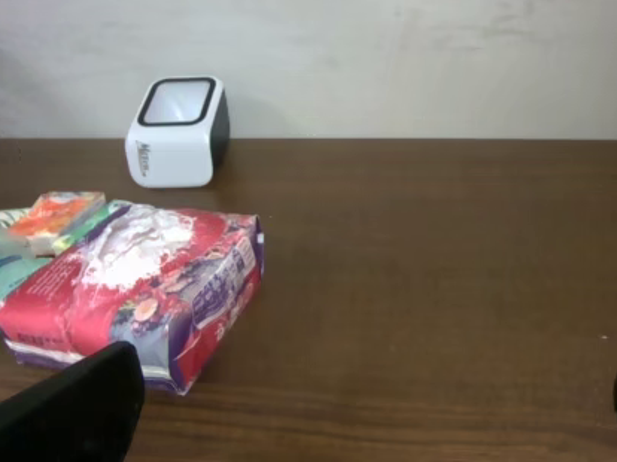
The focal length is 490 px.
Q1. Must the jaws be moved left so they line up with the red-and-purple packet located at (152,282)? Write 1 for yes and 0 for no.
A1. 1

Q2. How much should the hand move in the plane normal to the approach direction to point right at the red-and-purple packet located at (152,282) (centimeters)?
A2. left: 13.8 cm, then down: 10.2 cm

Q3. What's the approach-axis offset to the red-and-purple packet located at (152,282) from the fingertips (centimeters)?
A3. 17.3 cm

